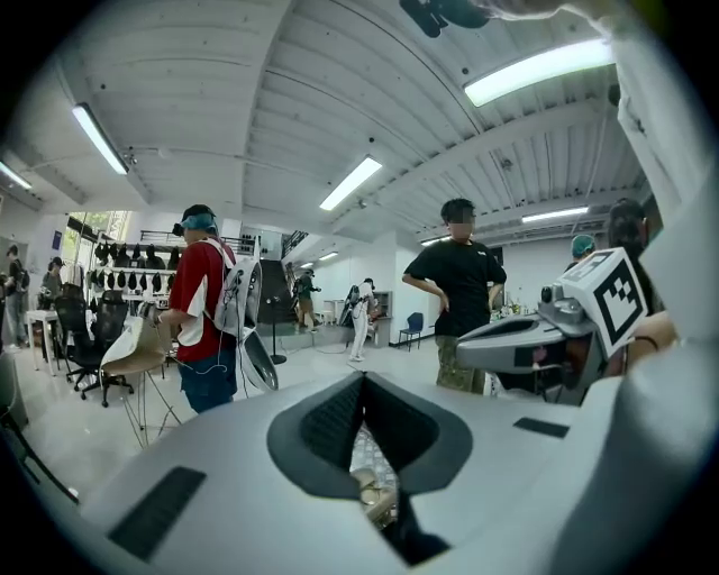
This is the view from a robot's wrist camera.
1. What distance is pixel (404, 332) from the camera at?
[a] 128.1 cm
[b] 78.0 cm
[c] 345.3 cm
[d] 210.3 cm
[c] 345.3 cm
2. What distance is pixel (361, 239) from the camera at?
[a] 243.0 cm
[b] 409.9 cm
[b] 409.9 cm
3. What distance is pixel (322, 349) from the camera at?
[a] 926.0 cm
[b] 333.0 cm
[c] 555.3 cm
[b] 333.0 cm
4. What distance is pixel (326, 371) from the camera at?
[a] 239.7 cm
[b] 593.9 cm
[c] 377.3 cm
[a] 239.7 cm
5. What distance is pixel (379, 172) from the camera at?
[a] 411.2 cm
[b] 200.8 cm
[b] 200.8 cm
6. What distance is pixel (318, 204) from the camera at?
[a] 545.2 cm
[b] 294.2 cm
[b] 294.2 cm
